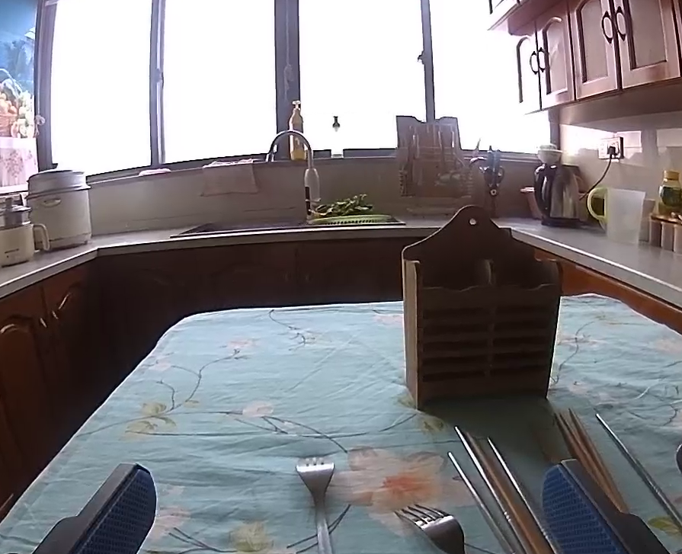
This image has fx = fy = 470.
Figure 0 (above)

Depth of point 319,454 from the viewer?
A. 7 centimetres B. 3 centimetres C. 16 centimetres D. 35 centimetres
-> D
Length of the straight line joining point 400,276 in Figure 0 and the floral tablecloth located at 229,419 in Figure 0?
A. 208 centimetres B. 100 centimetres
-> B
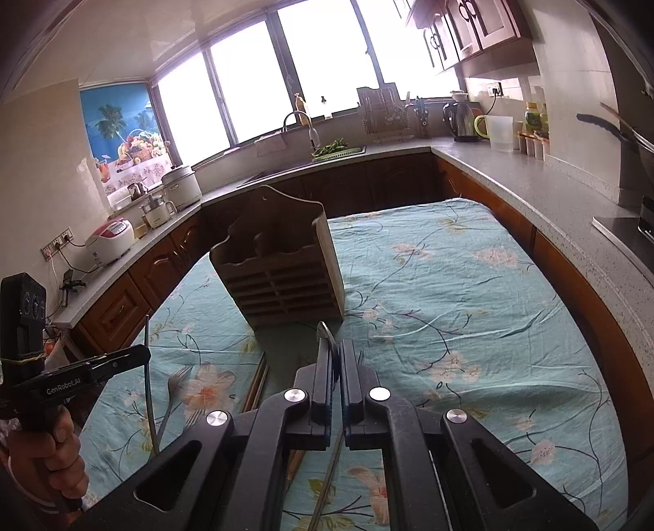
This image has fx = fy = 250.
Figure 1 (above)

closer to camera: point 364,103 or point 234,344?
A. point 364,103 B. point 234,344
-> B
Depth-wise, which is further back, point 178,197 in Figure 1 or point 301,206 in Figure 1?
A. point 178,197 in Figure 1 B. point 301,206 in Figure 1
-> A
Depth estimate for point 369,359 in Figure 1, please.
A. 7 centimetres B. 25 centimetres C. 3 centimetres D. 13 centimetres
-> B
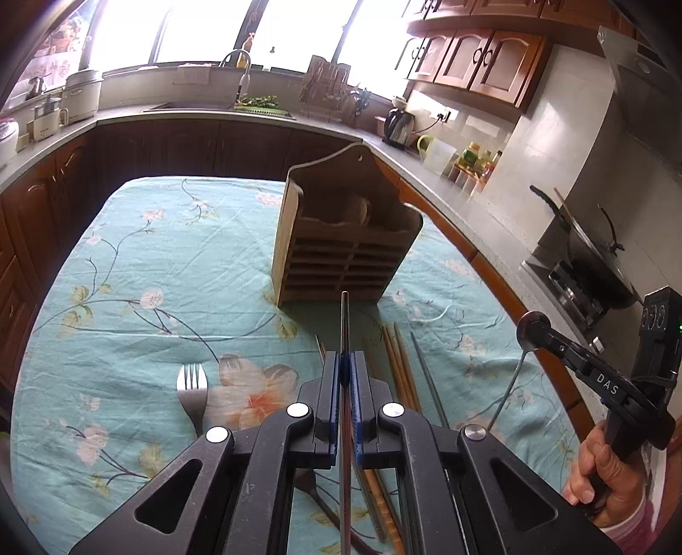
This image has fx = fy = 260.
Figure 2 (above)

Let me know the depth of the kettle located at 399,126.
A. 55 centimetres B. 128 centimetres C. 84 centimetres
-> B
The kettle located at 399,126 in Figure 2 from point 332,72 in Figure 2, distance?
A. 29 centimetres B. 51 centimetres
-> B
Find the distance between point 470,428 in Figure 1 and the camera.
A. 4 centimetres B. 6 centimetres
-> B
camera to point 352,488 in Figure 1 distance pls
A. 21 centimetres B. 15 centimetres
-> B
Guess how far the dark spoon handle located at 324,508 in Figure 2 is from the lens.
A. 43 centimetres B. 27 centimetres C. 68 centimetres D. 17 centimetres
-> D
